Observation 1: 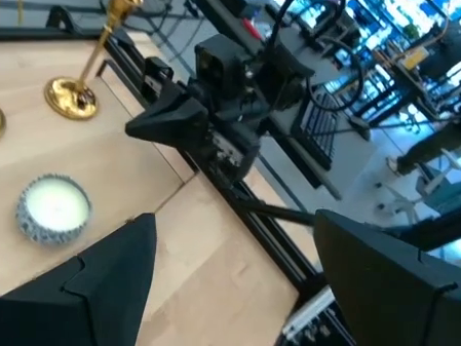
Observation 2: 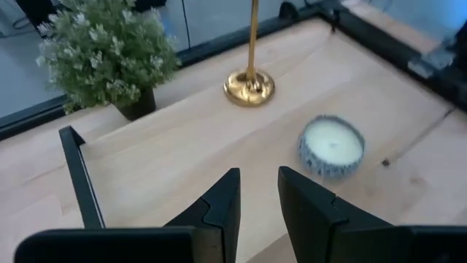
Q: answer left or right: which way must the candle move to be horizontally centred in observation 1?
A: right
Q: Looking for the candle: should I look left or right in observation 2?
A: right
